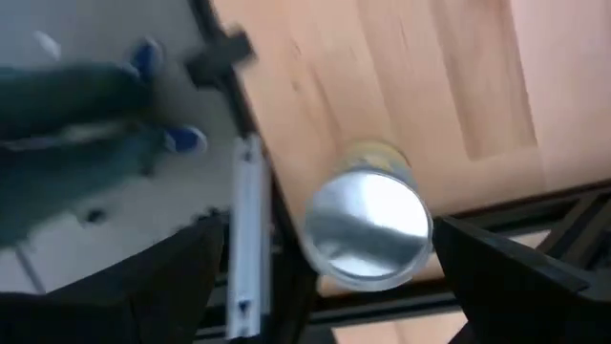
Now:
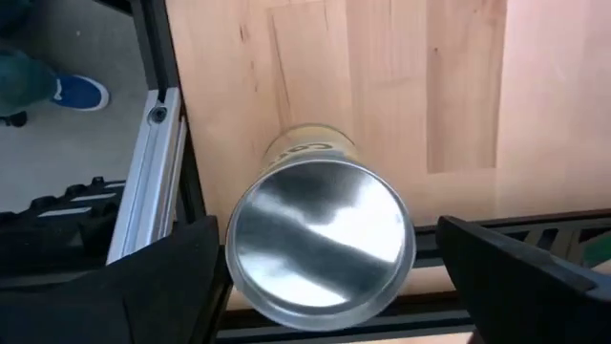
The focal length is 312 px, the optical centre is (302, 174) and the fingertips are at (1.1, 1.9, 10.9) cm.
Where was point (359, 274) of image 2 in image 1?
[397, 253]
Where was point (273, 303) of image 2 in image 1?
[340, 273]
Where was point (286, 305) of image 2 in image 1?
[349, 274]
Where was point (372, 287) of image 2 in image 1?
[408, 262]
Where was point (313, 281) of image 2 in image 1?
[365, 259]
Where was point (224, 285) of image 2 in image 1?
[316, 276]
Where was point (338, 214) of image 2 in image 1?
[375, 210]
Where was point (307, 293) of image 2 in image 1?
[362, 267]
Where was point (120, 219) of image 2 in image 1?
[237, 238]
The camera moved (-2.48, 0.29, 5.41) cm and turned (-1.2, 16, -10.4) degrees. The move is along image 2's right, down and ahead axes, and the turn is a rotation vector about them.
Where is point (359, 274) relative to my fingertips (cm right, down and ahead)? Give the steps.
Same point in image 1: (397, 253)
Lens distortion: small
With the camera's turn undone = (397, 253) rotated by (1.2, -16, 10.4) degrees = (293, 251)
Disparity in x = 293 - 359 = -66 px
Pixels from centre = 293 - 302 = -9 px
Depth = (focal length × move right - pixels from centre × move ahead) / disparity = (312 × (-2.48) - (-9) × 5.41) / (-66) = (-773.76 - (-48.69)) / (-66) = -725.07 / (-66) = 11.0 cm
Right of the camera = (x - centre x) × depth / focal length = (359 - 302) × 11.0 / 312 = 2.0 cm
Down from the camera = (y - centre y) × depth / focal length = (274 - 174) × 11.0 / 312 = 3.5 cm
Offset = (right, down, depth) - fingertips = (2.0, 3.5, 11.0) - (1.1, 1.9, 10.9) = (0.9, 1.6, 0.1) cm
Is that point where the fingertips would close? maybe
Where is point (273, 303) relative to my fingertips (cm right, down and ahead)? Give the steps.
Same point in image 1: (340, 273)
Lens distortion: small
With the camera's turn undone = (340, 273) rotated by (1.2, -16, 10.4) degrees = (235, 264)
Disparity in y = 264 - 303 = -39 px
Pixels from centre = 264 - 174 = 90 px
Depth = (focal length × move down - pixels from centre × move ahead) / disparity = (312 × 0.29 - 90 × 5.41) / (-39) = (90.48 - 486.9) / (-39) = -396.42 / (-39) = 10.2 cm
Right of the camera = (x - centre x) × depth / focal length = (273 - 302) × 10.2 / 312 = -0.9 cm
Down from the camera = (y - centre y) × depth / focal length = (303 - 174) × 10.2 / 312 = 4.2 cm
Offset = (right, down, depth) - fingertips = (-0.9, 4.2, 10.2) - (1.1, 1.9, 10.9) = (-2.0, 2.3, -0.7) cm
Is that point where the fingertips would close? no
